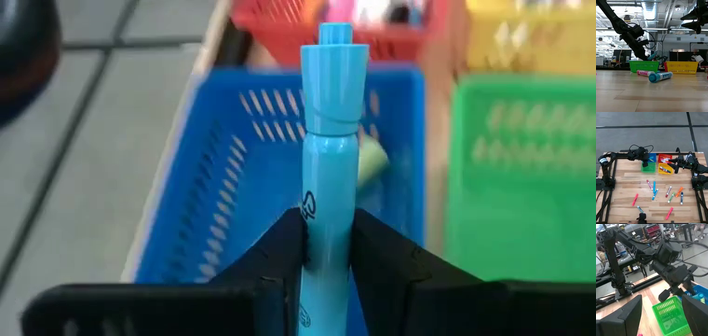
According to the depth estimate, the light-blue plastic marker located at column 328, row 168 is 8 centimeters from the camera.
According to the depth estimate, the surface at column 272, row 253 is 7 centimeters from the camera.
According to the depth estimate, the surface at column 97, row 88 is 147 centimeters from the camera.
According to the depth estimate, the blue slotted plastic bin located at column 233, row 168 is 18 centimeters from the camera.
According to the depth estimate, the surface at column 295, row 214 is 10 centimeters from the camera.
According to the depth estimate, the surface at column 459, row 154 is 11 centimeters from the camera.
